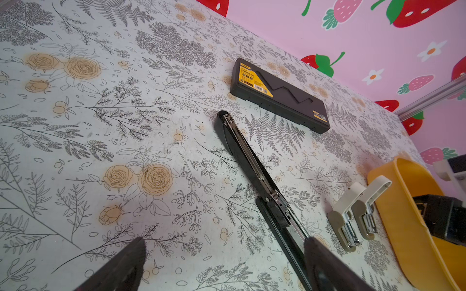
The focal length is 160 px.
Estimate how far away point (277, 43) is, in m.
0.535
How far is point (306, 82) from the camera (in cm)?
49.0
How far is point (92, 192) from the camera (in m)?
0.174
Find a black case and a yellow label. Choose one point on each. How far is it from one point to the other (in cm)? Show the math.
Black case: at (293, 104), depth ≈ 36.1 cm
Yellow label: at (250, 79), depth ≈ 33.2 cm
Gap across the image ≈ 10.9 cm
Depth gap = 36.1 - 33.2 = 2.9 cm
Straight-line distance = √(gap across the image² + depth gap²) = √(10.9² + 2.9²) = 11.3 cm
